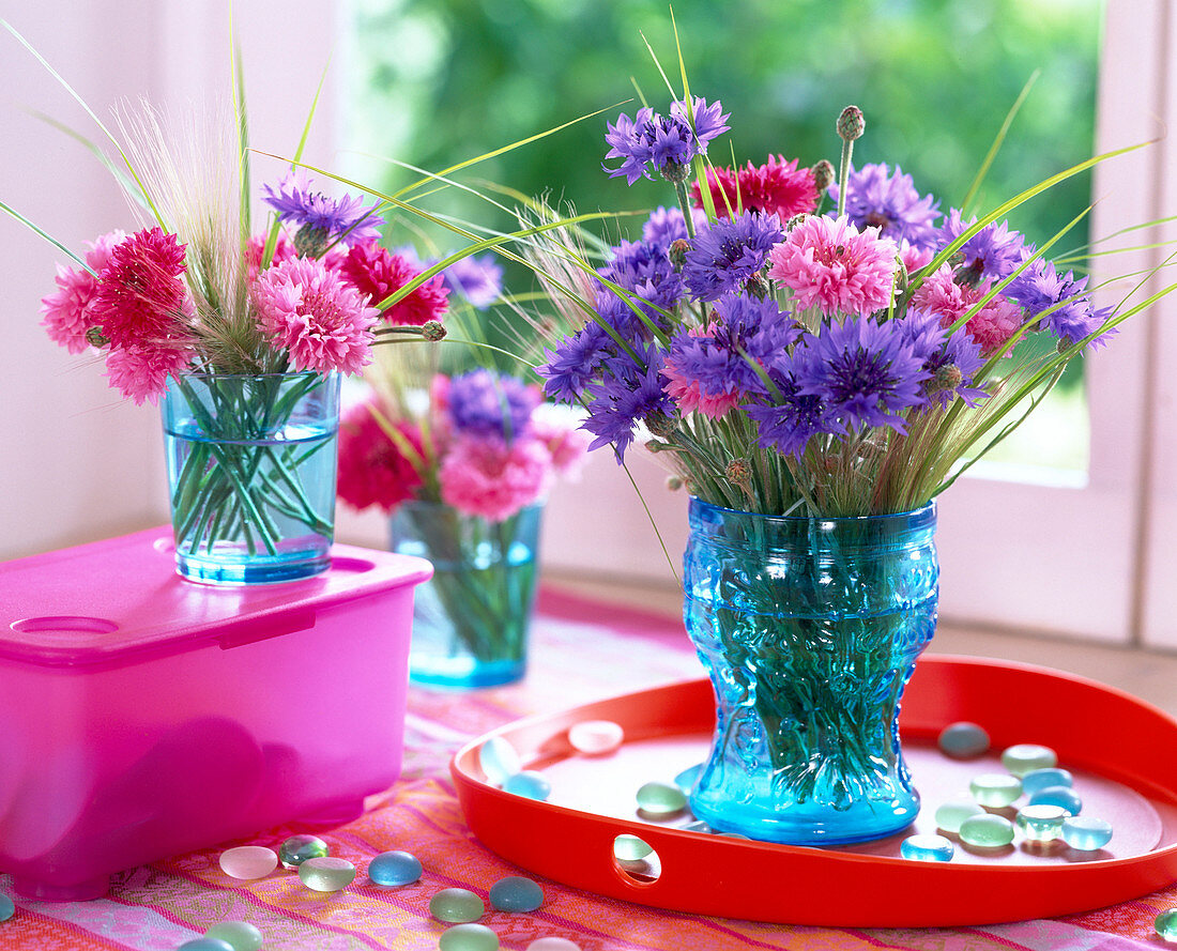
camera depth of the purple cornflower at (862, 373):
672 millimeters
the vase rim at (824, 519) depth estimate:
721 millimeters
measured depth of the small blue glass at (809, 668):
734 millimeters
